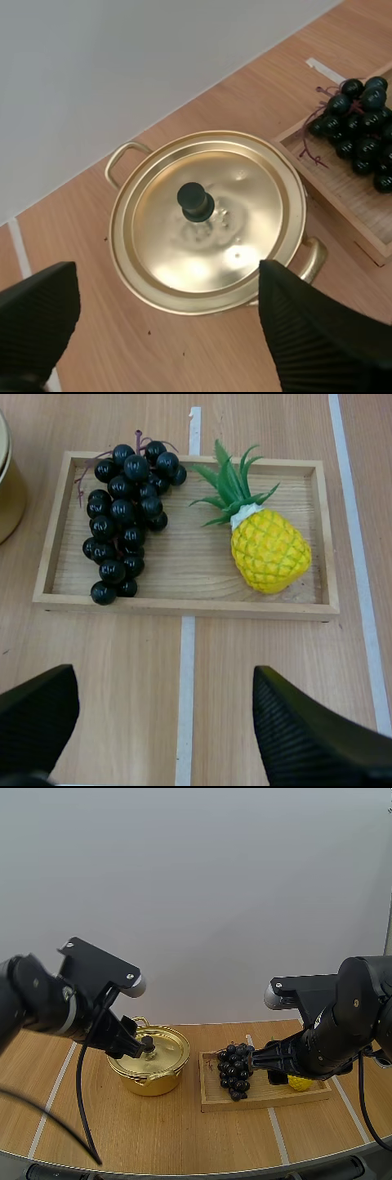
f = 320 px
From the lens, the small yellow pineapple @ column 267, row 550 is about 24.2 centimetres away.
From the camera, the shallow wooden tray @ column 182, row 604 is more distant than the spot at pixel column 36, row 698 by 18.1 centimetres.
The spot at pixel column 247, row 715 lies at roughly 26.2 centimetres from the camera.
